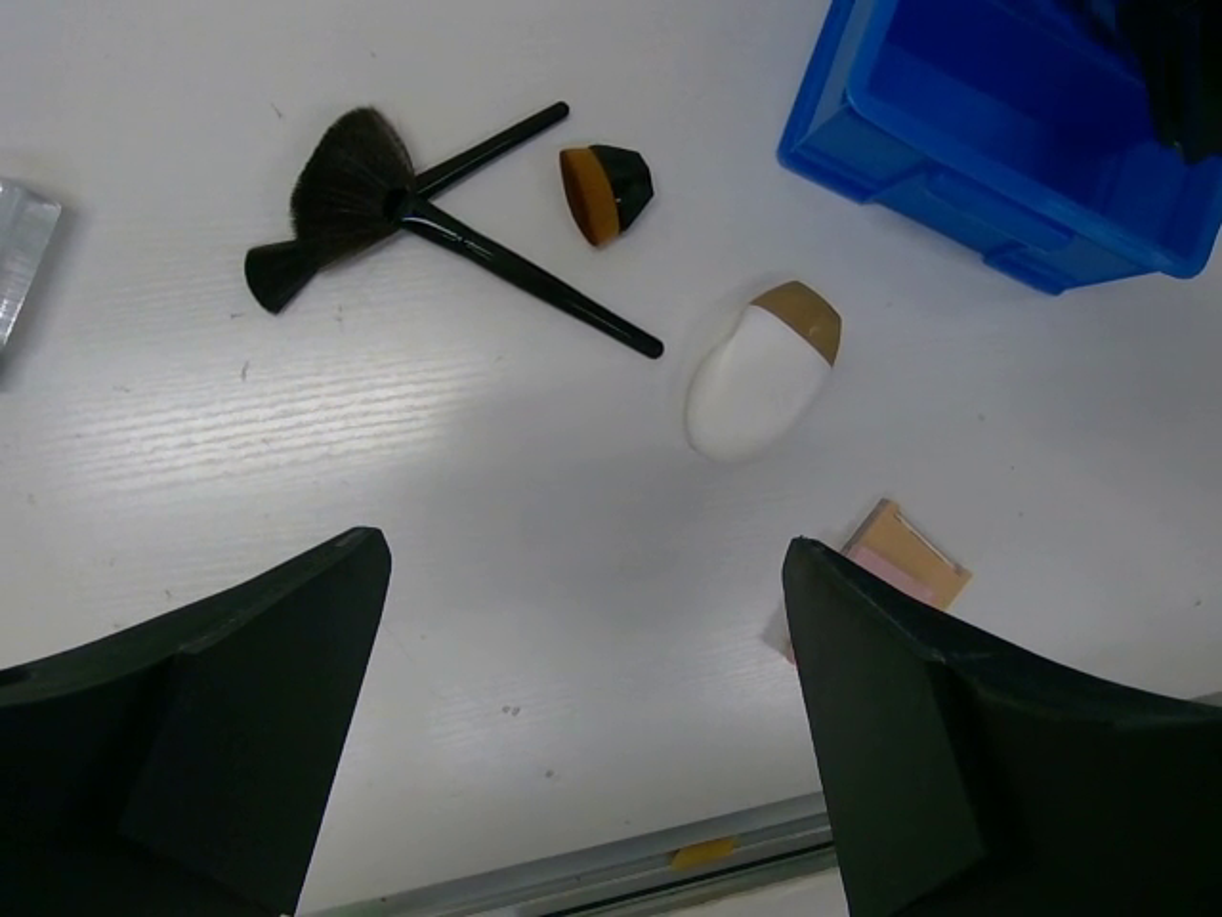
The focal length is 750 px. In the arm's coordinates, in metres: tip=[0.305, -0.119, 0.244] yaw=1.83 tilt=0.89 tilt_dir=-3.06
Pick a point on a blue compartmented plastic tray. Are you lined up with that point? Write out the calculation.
Blue compartmented plastic tray: pixel (969, 115)
Spot straight below the gripper: (505, 491)
Gap right in the picture ≈ 0.251 m
Gap up in the picture ≈ 0.206 m
Picture right, in the arm's axes = (cos(yaw), sin(yaw)) = (cos(1.83), sin(1.83)) = (-0.256, 0.967)
Picture up, in the arm's axes = (-sin(yaw), cos(yaw)) = (-0.967, -0.256)
Move = gap right * picture right + gap up * picture up = 0.251 * (-0.256, 0.967) + 0.206 * (-0.967, -0.256) = (-0.263, 0.190) m
Target = tip + move = (0.305, -0.119) + (-0.263, 0.190) = (0.042, 0.071) m
Length of the move = sqrt((-0.263)^2 + 0.190^2) = 0.324 m
Lined up (within 0.02 m)? 0.324 >= 0.02, so no
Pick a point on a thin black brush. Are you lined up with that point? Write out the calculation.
Thin black brush: pixel (281, 268)
Spot straight below the gripper: (505, 491)
Gap right in the picture ≈ -0.103 m
Gap up in the picture ≈ 0.104 m
Picture right, in the arm's axes = (cos(yaw), sin(yaw)) = (cos(1.83), sin(1.83)) = (-0.256, 0.967)
Picture up, in the arm's axes = (-sin(yaw), cos(yaw)) = (-0.967, -0.256)
Move = gap right * picture right + gap up * picture up = -0.103 * (-0.256, 0.967) + 0.104 * (-0.967, -0.256) = (-0.074, -0.126) m
Target = tip + move = (0.305, -0.119) + (-0.074, -0.126) = (0.231, -0.245) m
Length of the move = sqrt((-0.074)^2 + (-0.126)^2) = 0.146 m
Lined up (within 0.02 m)? 0.146 >= 0.02, so no
